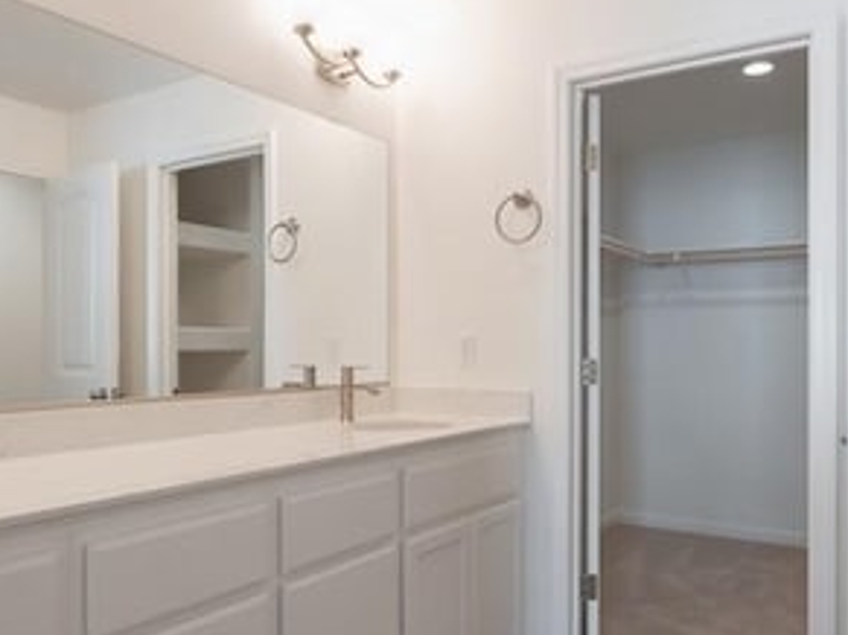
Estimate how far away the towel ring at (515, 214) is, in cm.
256.1
